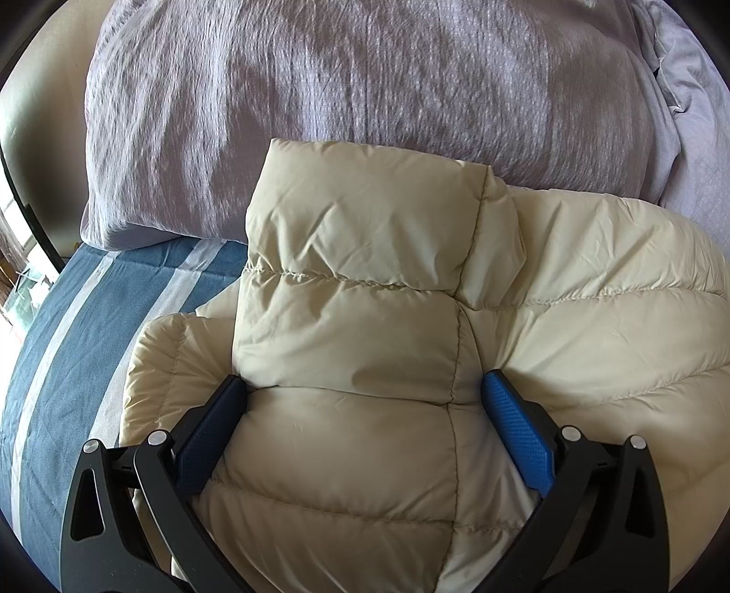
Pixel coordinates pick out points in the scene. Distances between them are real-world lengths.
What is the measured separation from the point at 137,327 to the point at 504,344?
21.6 centimetres

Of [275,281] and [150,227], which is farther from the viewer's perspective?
[150,227]

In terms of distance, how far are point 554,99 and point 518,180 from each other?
0.052 meters

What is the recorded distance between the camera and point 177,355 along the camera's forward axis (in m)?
0.095

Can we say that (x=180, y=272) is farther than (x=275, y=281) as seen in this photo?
Yes

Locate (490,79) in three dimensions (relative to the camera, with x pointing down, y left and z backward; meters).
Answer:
(-0.100, -0.058, -0.091)

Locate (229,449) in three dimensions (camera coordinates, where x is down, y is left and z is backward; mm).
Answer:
(53, 47, -79)

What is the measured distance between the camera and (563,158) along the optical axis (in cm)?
10.7

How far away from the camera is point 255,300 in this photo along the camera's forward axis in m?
0.101

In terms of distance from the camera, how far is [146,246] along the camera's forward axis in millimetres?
188

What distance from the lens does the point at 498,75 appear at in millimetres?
89

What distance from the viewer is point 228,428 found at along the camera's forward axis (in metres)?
0.083

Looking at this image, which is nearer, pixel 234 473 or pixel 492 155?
pixel 234 473

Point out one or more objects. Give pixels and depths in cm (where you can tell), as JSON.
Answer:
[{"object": "blue-and-white striped bed cover", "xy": [69, 329]}, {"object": "cream quilted puffer jacket", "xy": [365, 329]}, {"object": "lilac pillow", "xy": [342, 91], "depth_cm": 10.1}]

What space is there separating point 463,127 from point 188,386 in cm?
16.1

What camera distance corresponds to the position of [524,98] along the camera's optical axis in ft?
0.304

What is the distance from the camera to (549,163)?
111 millimetres

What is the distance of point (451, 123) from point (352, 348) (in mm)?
107
